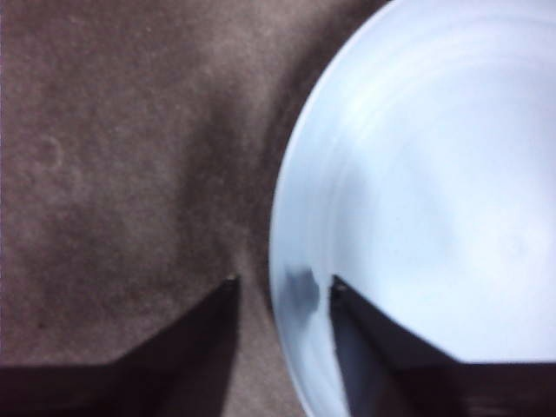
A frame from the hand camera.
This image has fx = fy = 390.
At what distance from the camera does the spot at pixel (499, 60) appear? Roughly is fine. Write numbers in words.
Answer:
fifteen centimetres
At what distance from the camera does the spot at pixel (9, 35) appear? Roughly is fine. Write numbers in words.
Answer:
thirteen centimetres
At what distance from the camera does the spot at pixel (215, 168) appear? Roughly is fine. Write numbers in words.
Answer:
fourteen centimetres
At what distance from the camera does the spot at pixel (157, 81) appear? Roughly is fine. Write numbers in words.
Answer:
fourteen centimetres
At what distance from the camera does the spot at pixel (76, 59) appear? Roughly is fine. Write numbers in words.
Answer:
thirteen centimetres
